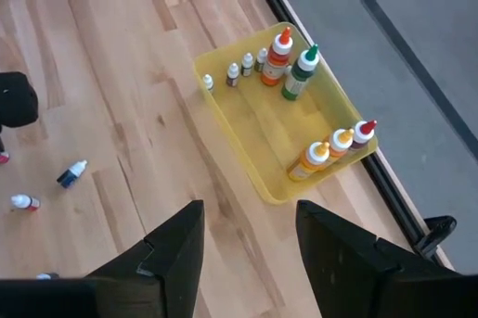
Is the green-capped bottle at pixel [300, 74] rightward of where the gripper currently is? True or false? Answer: True.
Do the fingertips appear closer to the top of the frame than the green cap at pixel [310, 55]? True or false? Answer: False.
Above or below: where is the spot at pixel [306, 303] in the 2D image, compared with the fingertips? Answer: Below.
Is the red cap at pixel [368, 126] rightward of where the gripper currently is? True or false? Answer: True.
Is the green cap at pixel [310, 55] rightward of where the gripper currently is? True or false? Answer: True.
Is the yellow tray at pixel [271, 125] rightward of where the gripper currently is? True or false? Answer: True.
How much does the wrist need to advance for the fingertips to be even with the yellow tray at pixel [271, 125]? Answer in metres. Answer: 0.400 metres.
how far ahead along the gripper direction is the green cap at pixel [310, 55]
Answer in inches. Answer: 14.3 inches.
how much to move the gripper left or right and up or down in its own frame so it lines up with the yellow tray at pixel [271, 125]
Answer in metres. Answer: 0.063 metres right, 0.062 metres down.
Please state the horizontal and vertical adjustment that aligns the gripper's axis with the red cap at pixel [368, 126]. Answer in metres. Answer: 0.178 metres right, 0.038 metres down.
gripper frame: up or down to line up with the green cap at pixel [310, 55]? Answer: Up.
